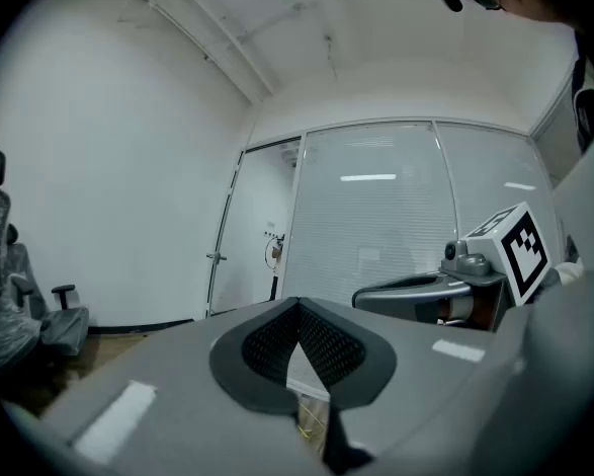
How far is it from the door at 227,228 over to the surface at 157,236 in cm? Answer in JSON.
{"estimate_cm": 70.0}

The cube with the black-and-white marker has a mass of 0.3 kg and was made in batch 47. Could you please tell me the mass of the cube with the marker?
The cube with the marker has a mass of 0.3 kg.

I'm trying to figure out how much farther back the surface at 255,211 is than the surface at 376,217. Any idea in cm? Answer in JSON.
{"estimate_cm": 48.7}

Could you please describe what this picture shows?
A wide-angle view from a gripper shows its jaws in front of an office room with a glass partition, a door, plastic-covered chairs and another device carrying a marker cube.

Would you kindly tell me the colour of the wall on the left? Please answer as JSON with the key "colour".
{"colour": "white"}

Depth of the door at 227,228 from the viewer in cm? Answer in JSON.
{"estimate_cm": 157.4}

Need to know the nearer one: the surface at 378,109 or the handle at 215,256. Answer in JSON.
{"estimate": "handle at 215,256"}

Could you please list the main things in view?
In view are gripper jaws, office chairs, a door, a glass partition with blinds, a cube with a black-and-white marker, and part of a person.

